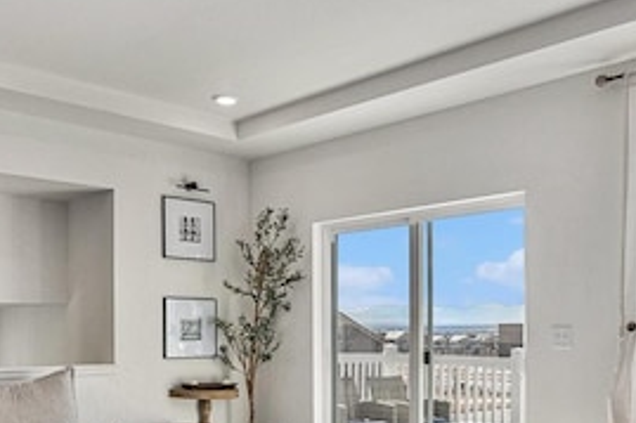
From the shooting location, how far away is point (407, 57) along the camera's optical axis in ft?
13.8

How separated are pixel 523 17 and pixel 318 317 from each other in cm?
266

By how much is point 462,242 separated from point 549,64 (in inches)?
50.5

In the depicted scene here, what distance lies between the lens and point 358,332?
5.35 metres

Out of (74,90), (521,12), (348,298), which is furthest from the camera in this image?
(348,298)

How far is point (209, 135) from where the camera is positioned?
5286mm

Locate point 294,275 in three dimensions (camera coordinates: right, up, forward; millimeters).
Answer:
(-181, -497, 5568)

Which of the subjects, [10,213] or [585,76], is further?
[10,213]

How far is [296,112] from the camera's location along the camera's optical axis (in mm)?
5020

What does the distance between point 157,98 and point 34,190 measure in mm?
1133

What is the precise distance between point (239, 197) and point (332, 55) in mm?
2084

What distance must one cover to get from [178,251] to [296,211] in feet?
3.08

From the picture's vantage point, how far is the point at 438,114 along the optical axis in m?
4.79

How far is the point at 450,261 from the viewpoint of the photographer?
4.82 m

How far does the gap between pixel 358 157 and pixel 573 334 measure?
79.2 inches

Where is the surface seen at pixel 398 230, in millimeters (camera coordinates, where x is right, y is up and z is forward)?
(558, -145, 5137)

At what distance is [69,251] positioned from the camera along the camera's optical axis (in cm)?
552

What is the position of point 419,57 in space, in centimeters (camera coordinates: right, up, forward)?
(56, 83, 423)

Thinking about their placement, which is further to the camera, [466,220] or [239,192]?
[239,192]

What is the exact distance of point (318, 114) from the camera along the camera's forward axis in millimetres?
4841

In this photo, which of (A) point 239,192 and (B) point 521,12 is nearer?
(B) point 521,12

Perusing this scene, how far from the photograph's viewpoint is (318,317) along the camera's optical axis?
546 centimetres

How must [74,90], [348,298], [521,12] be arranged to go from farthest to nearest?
[348,298] > [74,90] > [521,12]
